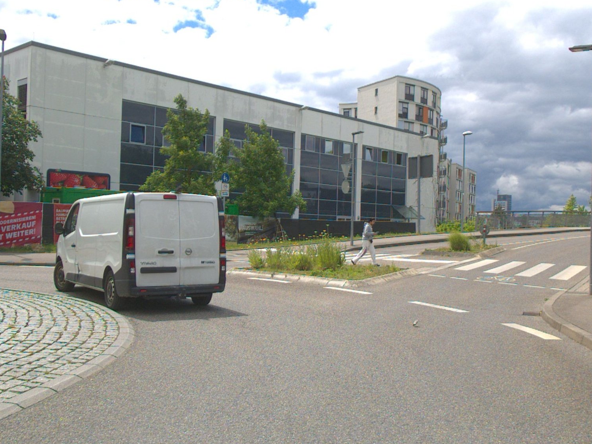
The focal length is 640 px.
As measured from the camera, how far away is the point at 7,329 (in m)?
8.20

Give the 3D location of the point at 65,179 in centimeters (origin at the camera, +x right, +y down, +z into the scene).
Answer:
(-1272, -222, 3478)

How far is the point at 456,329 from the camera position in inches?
373

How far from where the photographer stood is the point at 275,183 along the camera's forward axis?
3792cm

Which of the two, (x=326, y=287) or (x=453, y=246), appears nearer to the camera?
(x=326, y=287)

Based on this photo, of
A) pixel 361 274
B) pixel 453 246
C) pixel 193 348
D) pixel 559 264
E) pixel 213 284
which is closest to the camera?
pixel 193 348

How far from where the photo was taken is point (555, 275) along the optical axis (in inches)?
723

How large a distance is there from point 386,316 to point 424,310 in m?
1.12

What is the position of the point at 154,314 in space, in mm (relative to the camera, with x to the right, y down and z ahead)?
(-2314, 1438, 10373)

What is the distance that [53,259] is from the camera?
22077 millimetres

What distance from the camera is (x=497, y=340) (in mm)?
8515

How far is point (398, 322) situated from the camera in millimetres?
9978

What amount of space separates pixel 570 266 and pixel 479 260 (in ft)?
10.1

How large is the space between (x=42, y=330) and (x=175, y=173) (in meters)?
24.9

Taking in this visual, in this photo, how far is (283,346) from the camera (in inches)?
307

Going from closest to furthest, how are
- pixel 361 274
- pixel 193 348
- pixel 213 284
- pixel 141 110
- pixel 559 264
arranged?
pixel 193 348, pixel 213 284, pixel 361 274, pixel 559 264, pixel 141 110

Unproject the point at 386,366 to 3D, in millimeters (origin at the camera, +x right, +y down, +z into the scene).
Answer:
(977, 1483, 6924)

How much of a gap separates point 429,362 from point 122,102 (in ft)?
110

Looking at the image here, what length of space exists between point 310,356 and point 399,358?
40.4 inches

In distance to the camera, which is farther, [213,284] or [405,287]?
[405,287]

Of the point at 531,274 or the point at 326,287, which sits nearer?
the point at 326,287

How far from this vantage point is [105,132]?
36.7 metres

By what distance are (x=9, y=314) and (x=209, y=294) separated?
10.1 feet
